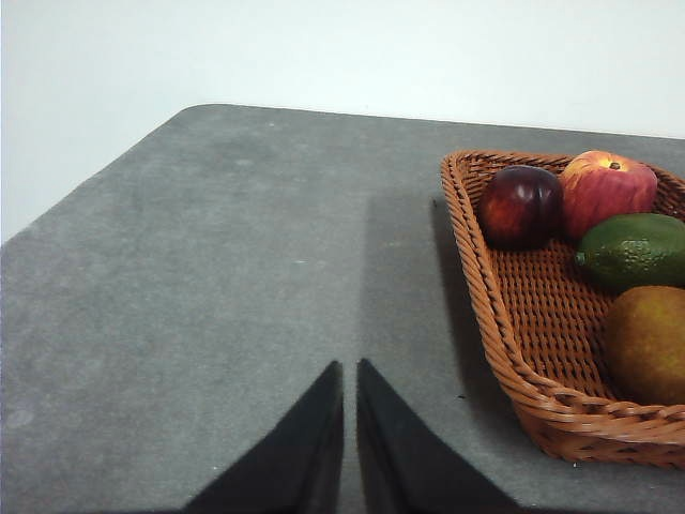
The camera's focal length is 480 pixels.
the red fruit located at (609, 187) depth estimate - 355 mm.
the point at (599, 286) depth estimate - 344 mm.
the green fruit located at (634, 250) depth estimate - 316 mm.
